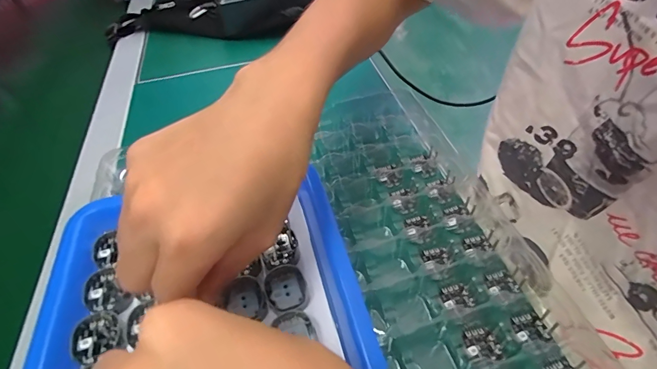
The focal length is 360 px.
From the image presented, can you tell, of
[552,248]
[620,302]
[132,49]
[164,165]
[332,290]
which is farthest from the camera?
[132,49]

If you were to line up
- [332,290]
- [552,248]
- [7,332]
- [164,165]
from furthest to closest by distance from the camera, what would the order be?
1. [7,332]
2. [552,248]
3. [332,290]
4. [164,165]

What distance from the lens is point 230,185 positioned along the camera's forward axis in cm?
14.9

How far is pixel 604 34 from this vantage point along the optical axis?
0.722ft

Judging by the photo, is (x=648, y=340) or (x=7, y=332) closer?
(x=648, y=340)

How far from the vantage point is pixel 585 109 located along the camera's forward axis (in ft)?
0.805

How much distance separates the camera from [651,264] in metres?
0.233

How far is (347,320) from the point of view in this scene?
19.9 centimetres

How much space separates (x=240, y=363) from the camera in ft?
0.369

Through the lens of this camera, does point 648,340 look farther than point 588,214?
No

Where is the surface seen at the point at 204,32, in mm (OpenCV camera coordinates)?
(-178, -218, 519)

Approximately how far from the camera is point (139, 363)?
115 millimetres

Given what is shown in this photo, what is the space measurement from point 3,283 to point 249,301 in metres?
1.182

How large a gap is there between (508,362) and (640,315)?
0.107 meters

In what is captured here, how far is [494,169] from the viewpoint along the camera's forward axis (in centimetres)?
31.4

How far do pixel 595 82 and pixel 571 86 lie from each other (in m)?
0.014

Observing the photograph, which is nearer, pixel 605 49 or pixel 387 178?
pixel 605 49

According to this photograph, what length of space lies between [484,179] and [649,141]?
0.410ft

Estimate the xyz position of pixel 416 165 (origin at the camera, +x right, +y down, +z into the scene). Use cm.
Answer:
(7.8, -1.7, 32.0)

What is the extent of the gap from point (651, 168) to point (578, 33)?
0.305 feet

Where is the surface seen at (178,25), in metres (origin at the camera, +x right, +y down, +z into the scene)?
(-0.218, -0.231, 0.526)

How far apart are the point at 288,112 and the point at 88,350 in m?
0.168

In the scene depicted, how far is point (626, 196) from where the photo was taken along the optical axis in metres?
0.240
